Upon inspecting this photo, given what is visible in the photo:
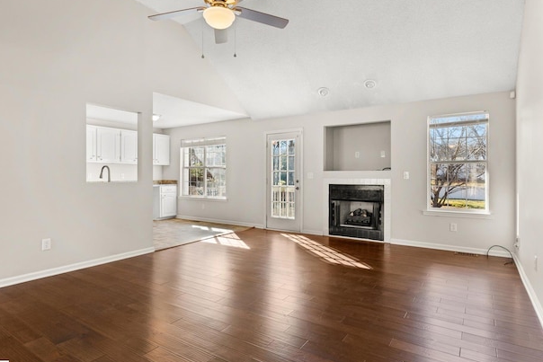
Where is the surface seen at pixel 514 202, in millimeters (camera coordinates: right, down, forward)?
(3349, 296, 4490)

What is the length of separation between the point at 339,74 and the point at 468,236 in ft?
10.3

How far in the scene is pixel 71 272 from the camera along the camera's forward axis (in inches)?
151

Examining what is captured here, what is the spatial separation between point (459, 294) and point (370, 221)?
8.86ft

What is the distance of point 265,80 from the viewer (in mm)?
5683

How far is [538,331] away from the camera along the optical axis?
2409 mm

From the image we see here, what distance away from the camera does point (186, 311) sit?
8.93 ft

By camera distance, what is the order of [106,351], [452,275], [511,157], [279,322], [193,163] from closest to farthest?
[106,351]
[279,322]
[452,275]
[511,157]
[193,163]

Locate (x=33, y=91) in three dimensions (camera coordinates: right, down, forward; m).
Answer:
(-2.64, -1.00, 3.54)

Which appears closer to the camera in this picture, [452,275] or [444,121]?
[452,275]

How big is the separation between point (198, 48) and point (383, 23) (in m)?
3.07

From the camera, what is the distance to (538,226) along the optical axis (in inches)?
107

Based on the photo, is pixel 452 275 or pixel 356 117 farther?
pixel 356 117

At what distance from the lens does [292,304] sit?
2881 mm

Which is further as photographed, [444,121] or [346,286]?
[444,121]

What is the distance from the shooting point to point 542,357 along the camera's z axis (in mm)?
2054

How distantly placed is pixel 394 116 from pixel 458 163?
125 cm

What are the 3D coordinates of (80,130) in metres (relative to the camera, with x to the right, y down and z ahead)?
(-2.37, -0.62, 3.97)

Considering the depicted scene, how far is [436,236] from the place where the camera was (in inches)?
201

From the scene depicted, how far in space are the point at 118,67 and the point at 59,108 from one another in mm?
990

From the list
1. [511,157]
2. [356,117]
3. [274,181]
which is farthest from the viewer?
[274,181]

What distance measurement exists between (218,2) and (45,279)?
3.44 m

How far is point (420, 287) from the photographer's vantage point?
10.9ft
